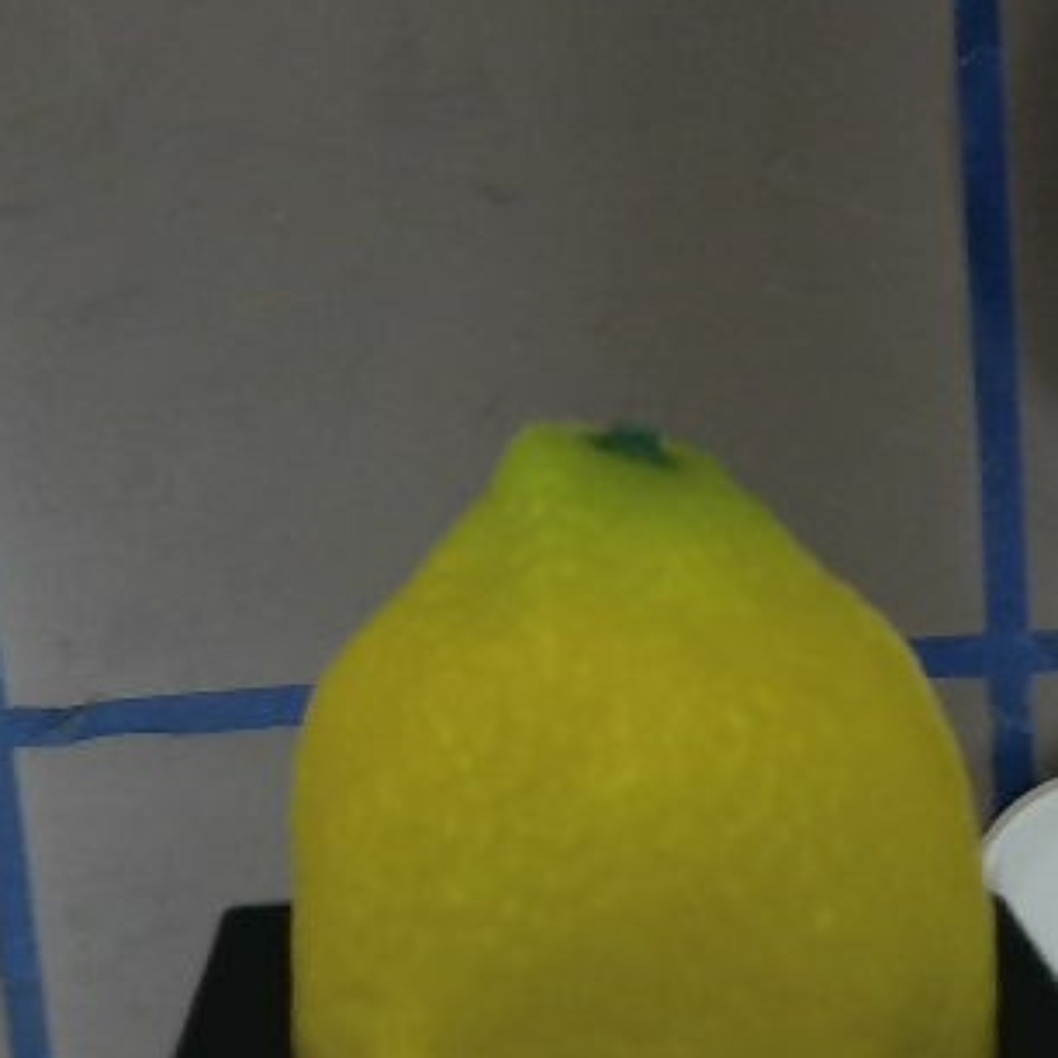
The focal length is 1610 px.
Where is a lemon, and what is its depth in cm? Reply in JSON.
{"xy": [641, 911], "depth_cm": 11.8}
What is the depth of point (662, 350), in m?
0.36
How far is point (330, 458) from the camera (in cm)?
36.7
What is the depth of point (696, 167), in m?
0.36
